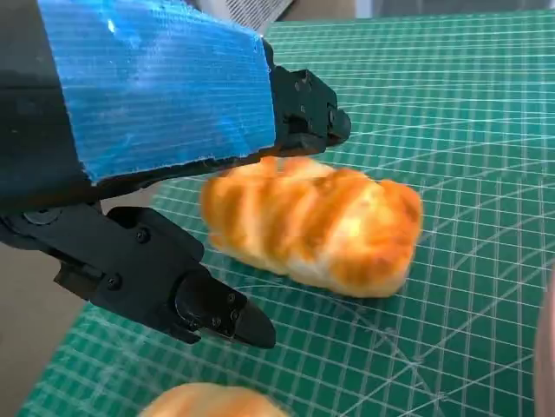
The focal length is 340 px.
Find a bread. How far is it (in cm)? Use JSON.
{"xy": [338, 230], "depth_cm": 14.2}
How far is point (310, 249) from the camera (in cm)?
14.6
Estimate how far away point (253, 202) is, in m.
0.159
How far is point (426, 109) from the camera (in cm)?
22.9
